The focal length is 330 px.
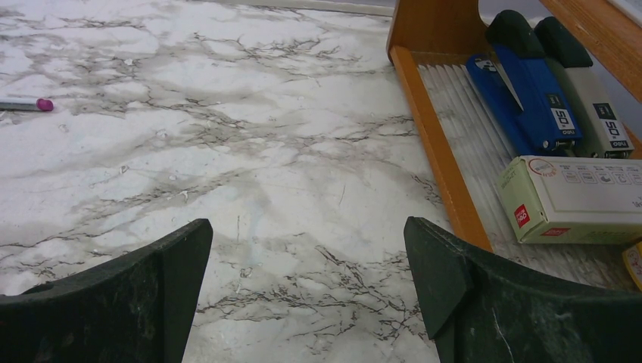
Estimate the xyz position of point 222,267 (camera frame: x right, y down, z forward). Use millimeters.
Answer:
(-68, 56, 219)

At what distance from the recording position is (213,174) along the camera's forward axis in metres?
0.264

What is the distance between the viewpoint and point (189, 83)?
329 mm

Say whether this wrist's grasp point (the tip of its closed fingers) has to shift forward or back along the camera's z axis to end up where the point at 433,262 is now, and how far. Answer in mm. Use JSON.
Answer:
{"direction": "back", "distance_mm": 36}

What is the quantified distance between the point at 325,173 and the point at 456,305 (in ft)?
0.609

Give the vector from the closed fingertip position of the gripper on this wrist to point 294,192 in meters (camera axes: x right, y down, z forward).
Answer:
(-0.016, -0.011, 0.109)

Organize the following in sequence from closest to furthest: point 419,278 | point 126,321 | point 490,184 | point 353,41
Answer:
point 126,321, point 419,278, point 490,184, point 353,41

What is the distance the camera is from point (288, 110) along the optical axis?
31.4 centimetres

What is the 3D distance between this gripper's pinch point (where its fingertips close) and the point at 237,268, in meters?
0.095

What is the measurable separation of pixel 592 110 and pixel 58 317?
13.23 inches

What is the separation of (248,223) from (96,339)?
168 millimetres

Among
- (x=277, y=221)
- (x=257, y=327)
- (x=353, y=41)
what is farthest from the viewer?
(x=353, y=41)

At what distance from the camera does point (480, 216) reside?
251 millimetres

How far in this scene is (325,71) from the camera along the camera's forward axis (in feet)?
1.163

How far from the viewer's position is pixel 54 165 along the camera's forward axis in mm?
260

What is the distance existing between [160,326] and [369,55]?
1.158 ft

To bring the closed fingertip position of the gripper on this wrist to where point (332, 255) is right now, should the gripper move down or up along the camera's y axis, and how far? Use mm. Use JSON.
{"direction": "down", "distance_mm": 31}

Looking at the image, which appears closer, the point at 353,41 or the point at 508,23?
the point at 508,23

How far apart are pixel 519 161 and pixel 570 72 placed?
114mm

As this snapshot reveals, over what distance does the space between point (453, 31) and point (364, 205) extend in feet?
0.716

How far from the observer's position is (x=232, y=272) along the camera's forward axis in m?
0.217

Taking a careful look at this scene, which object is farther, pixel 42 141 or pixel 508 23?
pixel 508 23

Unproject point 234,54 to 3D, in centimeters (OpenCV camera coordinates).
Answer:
(-9.9, -14.4, 36.4)

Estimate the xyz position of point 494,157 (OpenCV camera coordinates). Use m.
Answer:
(0.151, -0.023, 0.287)

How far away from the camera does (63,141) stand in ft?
0.902

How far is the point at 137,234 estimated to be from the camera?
229mm

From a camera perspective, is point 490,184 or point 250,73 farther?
point 250,73
